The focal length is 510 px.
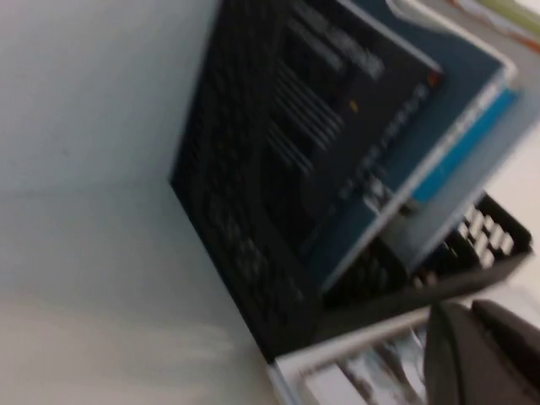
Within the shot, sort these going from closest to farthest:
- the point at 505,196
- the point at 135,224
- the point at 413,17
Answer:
the point at 413,17 < the point at 135,224 < the point at 505,196

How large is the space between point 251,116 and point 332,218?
0.12 m

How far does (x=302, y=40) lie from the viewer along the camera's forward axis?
0.40 m

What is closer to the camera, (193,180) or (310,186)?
(310,186)

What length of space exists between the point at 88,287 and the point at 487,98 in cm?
33.7

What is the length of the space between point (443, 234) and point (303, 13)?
0.21m

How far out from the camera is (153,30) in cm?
43.5

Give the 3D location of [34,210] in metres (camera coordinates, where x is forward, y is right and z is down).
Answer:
(0.481, -0.218, 0.001)

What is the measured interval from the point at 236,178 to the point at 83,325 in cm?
17.3

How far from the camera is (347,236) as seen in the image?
394 mm

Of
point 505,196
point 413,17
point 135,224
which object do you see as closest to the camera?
point 413,17

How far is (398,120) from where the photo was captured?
13.87 inches

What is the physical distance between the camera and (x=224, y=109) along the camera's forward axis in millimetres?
467

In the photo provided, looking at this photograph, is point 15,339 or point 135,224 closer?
point 15,339

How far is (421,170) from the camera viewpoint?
0.35m

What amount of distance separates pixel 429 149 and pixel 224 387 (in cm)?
23.2

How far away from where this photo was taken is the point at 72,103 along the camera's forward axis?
0.44m

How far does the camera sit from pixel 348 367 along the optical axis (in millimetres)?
378

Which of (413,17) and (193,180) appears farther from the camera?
(193,180)

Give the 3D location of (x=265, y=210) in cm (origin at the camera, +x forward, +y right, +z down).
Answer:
(42.4, -0.1, 0.1)

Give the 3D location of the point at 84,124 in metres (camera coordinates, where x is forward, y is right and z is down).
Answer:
(0.461, -0.164, -0.076)

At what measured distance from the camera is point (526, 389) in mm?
78
